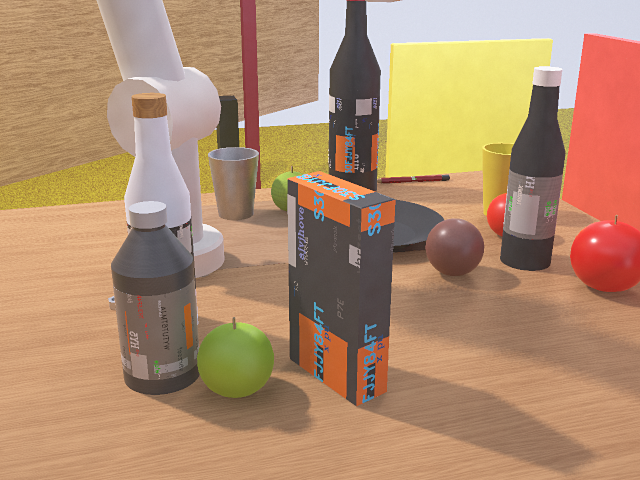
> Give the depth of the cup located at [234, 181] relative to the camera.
Approximately 98.0 centimetres.
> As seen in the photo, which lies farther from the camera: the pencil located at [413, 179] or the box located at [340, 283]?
The pencil.
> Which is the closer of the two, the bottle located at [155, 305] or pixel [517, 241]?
The bottle located at [155, 305].
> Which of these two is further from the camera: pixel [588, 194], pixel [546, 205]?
Pixel [588, 194].
